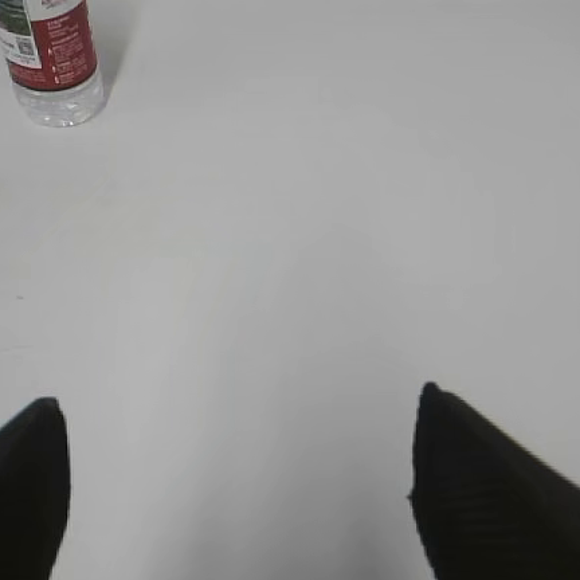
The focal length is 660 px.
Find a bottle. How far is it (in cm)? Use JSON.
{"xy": [44, 34], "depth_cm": 45.1}
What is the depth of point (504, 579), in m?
0.086
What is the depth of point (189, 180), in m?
0.475
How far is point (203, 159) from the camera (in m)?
0.489
